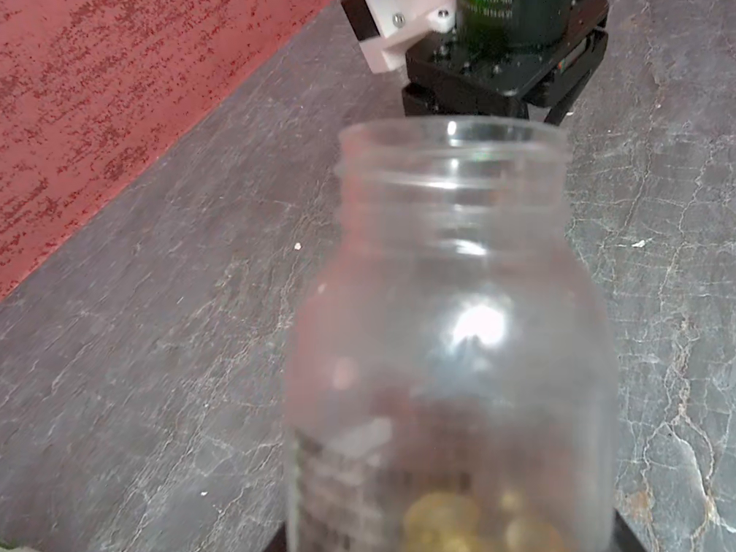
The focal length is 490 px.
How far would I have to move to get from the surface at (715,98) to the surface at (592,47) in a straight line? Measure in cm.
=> Approx. 14.4 cm
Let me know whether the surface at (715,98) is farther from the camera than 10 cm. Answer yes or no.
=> Yes
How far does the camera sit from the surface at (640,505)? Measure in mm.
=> Approx. 195 mm
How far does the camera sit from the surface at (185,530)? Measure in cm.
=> Approx. 28.5 cm
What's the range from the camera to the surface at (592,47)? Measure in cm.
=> Approx. 24.5 cm
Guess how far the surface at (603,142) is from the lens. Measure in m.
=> Approx. 0.331 m
